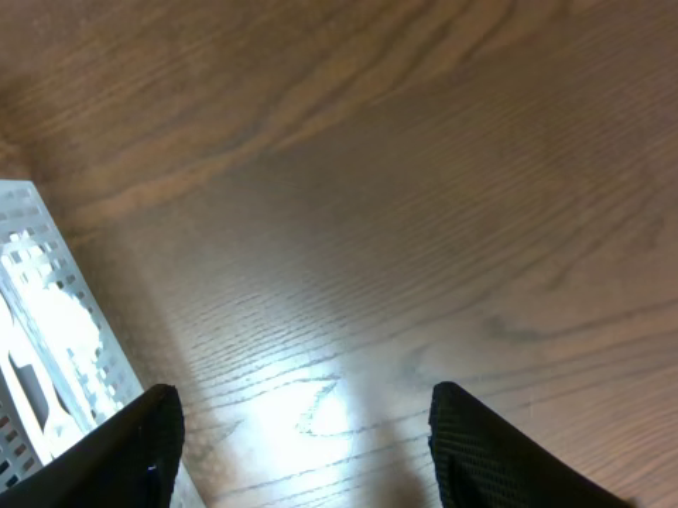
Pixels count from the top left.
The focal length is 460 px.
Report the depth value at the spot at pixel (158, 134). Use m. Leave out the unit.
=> 0.317
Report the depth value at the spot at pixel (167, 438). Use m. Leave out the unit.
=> 0.089
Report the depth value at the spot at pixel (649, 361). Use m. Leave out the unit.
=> 0.376
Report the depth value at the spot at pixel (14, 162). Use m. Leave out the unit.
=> 0.313
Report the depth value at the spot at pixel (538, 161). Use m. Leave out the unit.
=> 0.339
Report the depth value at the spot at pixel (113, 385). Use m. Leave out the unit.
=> 0.318
